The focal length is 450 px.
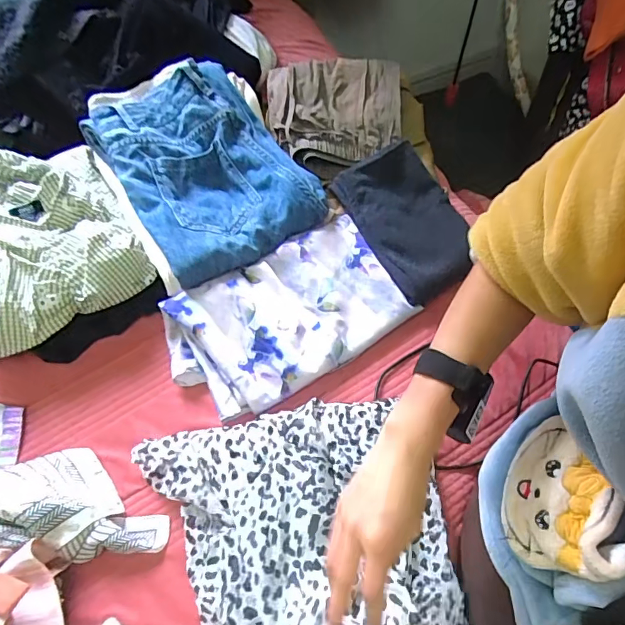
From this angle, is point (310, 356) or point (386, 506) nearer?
point (386, 506)

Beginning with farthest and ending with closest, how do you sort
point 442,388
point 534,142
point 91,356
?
point 534,142 → point 91,356 → point 442,388

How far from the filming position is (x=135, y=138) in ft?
2.368

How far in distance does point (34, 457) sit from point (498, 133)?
128.7 centimetres

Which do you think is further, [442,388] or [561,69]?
[561,69]

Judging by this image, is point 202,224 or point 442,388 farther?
point 202,224

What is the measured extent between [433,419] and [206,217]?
48.0cm

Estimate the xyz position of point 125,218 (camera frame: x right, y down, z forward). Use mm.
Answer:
(-260, -125, 720)

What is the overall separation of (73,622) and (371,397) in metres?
0.431

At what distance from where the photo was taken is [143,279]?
675 mm

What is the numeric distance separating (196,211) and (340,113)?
29.6 centimetres

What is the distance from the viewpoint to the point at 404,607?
1.370ft

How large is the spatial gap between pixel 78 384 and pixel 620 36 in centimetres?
98.9

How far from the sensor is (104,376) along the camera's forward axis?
2.175 feet

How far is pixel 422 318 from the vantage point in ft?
2.149

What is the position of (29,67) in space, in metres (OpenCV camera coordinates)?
(-0.402, -0.344, 0.784)

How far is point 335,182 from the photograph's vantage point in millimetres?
753

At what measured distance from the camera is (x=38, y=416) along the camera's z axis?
638mm

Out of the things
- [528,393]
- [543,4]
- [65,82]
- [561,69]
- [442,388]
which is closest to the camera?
[442,388]

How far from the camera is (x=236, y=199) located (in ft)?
2.411

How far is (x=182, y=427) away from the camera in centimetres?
61.7

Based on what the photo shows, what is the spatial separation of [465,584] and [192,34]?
922 millimetres

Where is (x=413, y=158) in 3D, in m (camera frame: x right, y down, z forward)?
(0.160, -0.227, 0.722)
